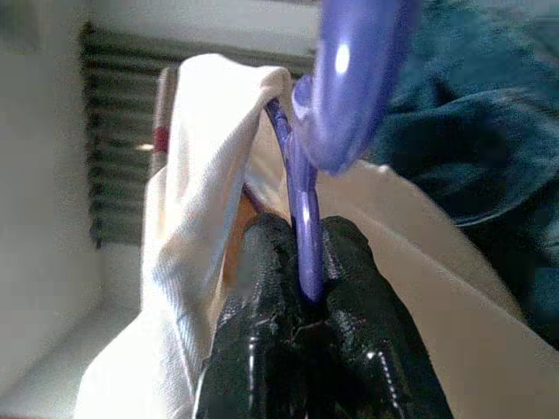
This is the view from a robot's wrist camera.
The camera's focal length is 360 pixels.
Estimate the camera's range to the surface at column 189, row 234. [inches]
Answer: Estimated at 4.3 inches.
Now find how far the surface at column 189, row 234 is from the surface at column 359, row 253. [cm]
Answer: That's roughly 5.6 centimetres.
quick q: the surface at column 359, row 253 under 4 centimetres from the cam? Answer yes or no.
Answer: no
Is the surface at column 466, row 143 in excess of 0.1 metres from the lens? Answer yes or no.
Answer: yes
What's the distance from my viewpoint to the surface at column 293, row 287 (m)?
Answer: Its depth is about 0.066 metres.
